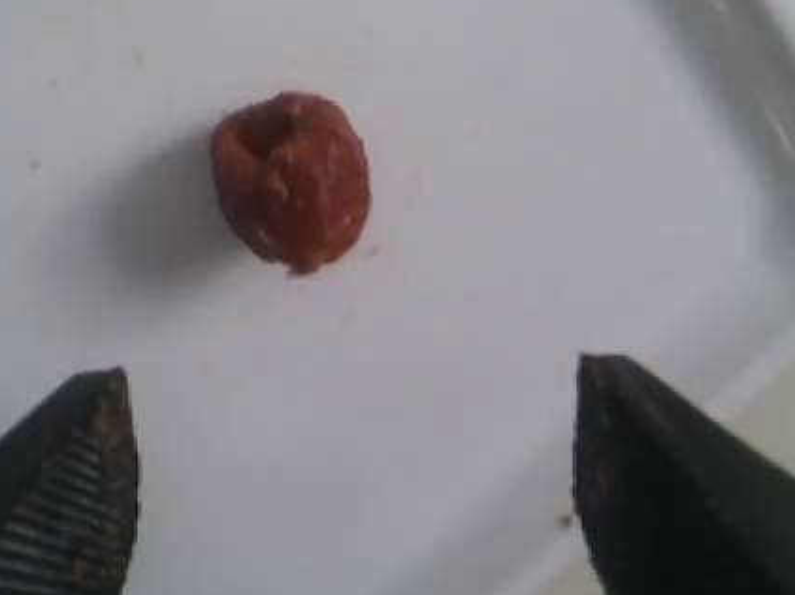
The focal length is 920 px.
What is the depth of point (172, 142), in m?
0.162
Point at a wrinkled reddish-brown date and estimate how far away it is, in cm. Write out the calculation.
Location: (291, 160)
Endpoints: (263, 103), (325, 262)
Apparent size = √((325 - 263)² + (262 - 103)²) = 171 px
Real size ≈ 2.8 cm
Depth = focal length · real size / apparent size = 920 · 2.8 / 171 = 15.1 cm
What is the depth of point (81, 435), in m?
0.099
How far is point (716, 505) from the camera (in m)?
0.080
